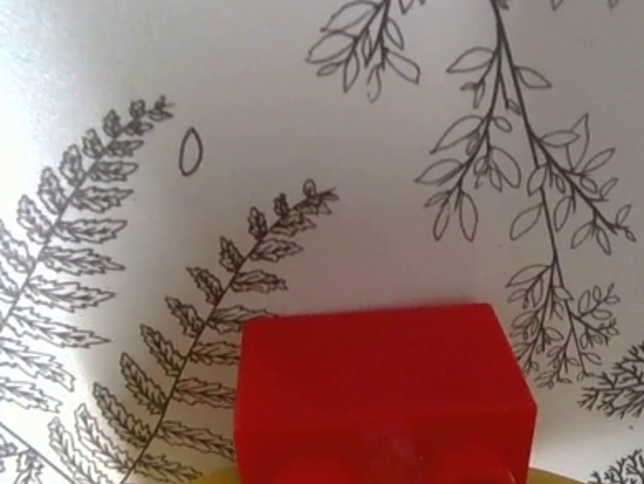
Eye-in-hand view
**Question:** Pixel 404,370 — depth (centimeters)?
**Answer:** About 7.2cm.

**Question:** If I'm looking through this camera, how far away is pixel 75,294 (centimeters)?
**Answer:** About 7.6cm.

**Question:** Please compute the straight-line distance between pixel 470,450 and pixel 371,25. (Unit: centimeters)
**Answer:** About 4.6cm.

